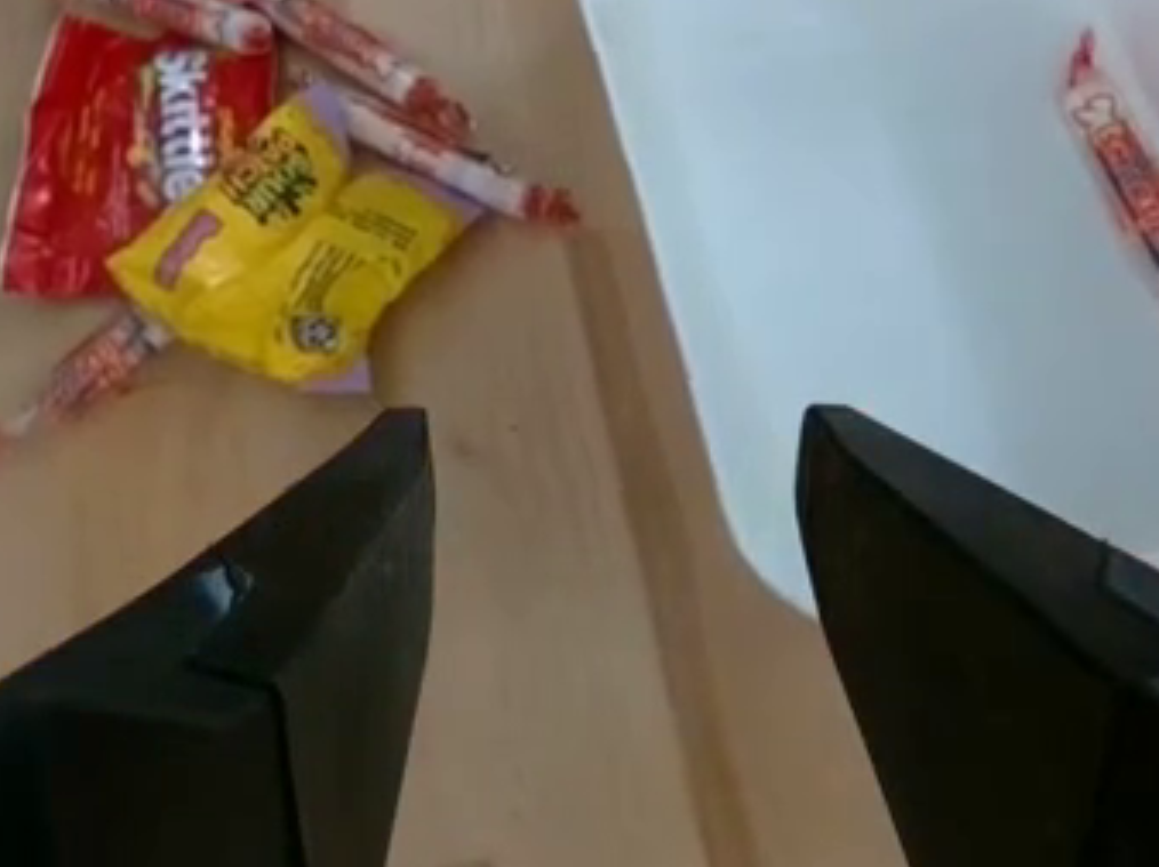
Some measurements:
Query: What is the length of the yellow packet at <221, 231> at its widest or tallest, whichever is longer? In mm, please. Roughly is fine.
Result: 69 millimetres
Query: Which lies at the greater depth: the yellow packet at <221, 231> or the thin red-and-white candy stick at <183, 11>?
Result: The thin red-and-white candy stick
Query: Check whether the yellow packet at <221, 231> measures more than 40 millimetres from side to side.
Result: No
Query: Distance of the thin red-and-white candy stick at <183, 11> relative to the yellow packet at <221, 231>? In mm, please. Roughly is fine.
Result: 82 millimetres
